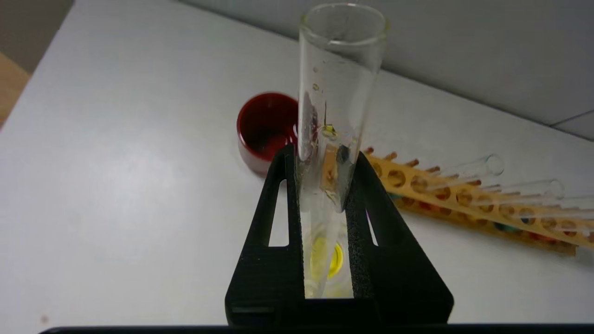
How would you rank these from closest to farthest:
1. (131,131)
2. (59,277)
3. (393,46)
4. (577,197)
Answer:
1. (59,277)
2. (131,131)
3. (393,46)
4. (577,197)

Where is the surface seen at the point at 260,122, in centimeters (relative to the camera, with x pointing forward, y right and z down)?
(39.5, -4.5, -5.6)

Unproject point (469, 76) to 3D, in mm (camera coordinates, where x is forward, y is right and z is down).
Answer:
(464, 274, -138)

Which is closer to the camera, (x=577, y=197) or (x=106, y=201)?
(x=106, y=201)

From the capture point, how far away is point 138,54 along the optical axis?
0.430 m

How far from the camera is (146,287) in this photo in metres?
0.354

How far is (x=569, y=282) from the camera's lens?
1.475ft

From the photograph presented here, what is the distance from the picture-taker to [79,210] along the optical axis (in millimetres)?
363

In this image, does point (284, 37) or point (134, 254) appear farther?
point (284, 37)

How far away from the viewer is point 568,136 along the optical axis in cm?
52.3

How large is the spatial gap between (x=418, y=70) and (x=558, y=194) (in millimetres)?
307

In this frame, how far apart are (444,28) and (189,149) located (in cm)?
37.8

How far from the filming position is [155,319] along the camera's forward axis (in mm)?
346

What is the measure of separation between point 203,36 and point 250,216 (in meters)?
0.281

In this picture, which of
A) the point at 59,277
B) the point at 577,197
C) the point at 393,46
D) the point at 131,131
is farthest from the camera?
the point at 577,197

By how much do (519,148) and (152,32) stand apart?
0.614 meters

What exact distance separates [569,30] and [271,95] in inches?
14.07

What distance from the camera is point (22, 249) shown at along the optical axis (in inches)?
13.47

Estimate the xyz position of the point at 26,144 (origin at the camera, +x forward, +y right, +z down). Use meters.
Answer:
(0.373, -0.336, -0.026)

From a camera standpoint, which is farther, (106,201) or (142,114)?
(142,114)

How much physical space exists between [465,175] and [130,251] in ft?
1.592

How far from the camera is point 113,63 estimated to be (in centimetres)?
42.0

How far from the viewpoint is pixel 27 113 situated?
1.255ft
